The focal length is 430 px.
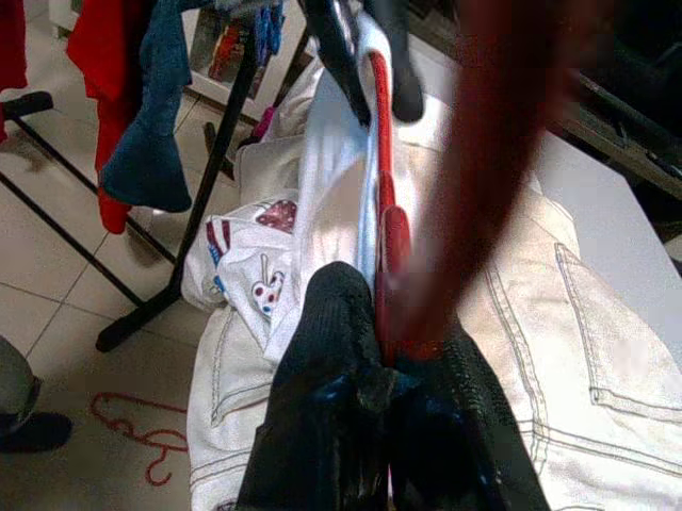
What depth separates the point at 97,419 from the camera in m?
0.85

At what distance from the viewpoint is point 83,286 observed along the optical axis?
100.1 centimetres

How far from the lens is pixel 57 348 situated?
2.930ft

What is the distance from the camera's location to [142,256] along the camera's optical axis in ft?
3.71

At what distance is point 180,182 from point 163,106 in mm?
126

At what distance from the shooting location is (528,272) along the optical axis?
357mm

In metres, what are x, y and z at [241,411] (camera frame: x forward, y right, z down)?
(0.267, -0.061, 0.098)

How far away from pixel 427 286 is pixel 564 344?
0.29 m

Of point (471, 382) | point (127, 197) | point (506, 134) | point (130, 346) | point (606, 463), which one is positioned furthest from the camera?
point (130, 346)

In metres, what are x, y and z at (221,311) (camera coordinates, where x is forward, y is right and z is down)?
(0.354, -0.097, 0.047)

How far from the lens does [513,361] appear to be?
0.30 m

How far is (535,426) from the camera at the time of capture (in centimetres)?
27.3

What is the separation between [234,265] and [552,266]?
0.27m

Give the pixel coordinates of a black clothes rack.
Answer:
[214, 160]

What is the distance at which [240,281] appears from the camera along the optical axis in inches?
11.76

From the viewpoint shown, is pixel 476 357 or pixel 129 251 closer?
pixel 476 357

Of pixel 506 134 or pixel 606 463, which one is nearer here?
pixel 506 134

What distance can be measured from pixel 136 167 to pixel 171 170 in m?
0.04
